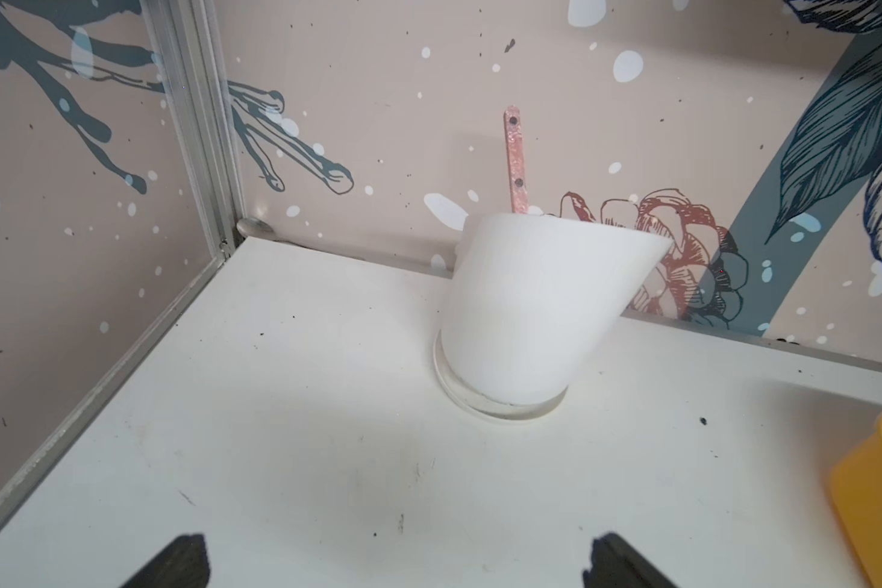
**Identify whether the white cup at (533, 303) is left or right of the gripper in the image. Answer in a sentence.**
In the photo, the white cup at (533, 303) is found to the right of the gripper.

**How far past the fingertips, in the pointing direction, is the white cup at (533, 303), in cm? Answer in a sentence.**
The gripper's remaining advance to be level with the white cup at (533, 303) is 16.6 cm.

